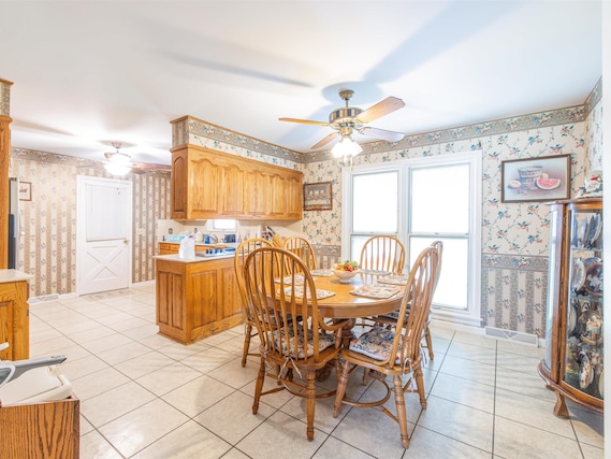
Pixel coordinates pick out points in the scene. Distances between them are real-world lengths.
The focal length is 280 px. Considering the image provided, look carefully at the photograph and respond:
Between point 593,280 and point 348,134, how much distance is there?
1974mm

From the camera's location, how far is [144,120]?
323cm

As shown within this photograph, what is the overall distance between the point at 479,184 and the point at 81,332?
497 cm

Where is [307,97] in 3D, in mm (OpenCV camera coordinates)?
(16, -1238, 2634)

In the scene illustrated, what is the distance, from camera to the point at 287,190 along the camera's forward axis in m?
4.57

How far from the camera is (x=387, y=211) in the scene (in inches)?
160

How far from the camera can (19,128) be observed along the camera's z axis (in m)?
3.35

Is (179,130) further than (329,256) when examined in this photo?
No

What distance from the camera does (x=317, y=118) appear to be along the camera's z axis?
10.3 ft

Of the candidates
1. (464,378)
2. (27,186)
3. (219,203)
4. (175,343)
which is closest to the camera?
(464,378)

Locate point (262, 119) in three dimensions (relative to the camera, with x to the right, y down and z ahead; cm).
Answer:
(-50, -126, 323)

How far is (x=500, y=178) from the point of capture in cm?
325

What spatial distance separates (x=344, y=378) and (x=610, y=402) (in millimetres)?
1232

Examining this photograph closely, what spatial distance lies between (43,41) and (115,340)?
8.98ft

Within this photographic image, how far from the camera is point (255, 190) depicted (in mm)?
4045

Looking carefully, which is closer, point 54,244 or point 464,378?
point 464,378

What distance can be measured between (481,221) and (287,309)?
2.77 metres

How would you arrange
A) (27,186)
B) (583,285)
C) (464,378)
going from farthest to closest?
(27,186) > (464,378) > (583,285)

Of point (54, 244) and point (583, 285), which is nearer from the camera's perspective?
point (583, 285)

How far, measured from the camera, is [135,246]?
5494 mm

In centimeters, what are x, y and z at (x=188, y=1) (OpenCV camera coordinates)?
(-64, -124, 151)

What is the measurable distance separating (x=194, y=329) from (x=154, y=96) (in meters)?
2.36

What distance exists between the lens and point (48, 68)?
2130 mm
